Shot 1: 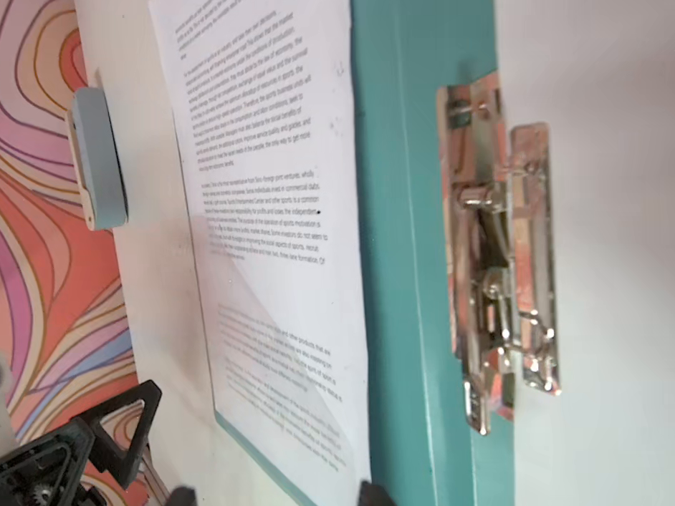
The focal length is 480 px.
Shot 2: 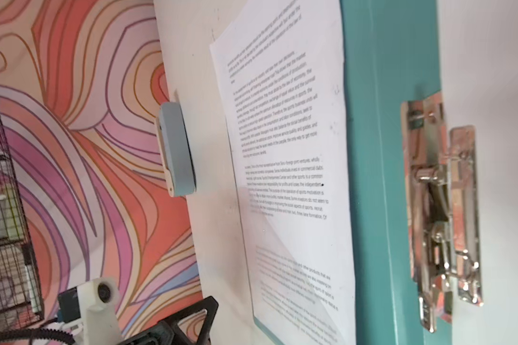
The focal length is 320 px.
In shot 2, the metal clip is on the right.
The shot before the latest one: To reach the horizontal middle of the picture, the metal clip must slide left.
